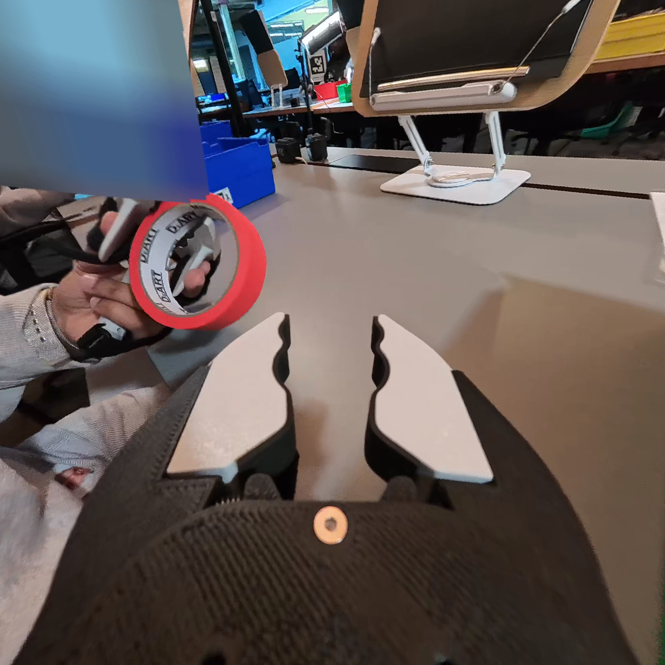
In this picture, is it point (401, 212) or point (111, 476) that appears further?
point (401, 212)

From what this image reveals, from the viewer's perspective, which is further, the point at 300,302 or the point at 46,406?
the point at 46,406

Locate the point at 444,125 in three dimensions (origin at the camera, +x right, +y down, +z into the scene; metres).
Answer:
(0.742, -1.368, 1.847)

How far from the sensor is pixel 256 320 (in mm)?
306

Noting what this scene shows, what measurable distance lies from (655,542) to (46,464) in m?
0.386

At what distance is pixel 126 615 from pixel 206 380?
0.055 metres

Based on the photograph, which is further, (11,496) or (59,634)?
(11,496)

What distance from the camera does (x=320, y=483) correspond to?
0.173 m

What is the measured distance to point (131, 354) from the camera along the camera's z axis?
0.296 metres

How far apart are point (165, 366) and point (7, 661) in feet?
0.614

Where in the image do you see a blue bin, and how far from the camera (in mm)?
(240, 172), 553 mm

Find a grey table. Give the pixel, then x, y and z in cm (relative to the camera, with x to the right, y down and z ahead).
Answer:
(396, 269), at (7.6, -7.5, 33.5)

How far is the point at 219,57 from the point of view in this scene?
1383 mm

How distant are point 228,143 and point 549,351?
0.771 metres

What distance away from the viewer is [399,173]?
617 millimetres

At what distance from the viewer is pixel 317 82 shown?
2632mm

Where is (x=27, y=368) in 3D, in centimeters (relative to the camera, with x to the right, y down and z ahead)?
(-28.3, 3.3, 25.9)

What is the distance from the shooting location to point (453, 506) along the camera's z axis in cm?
5.8

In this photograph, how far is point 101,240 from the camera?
210 mm

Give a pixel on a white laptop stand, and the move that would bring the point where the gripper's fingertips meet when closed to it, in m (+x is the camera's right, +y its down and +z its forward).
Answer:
[457, 183], offset (0.218, -0.252, 0.341)
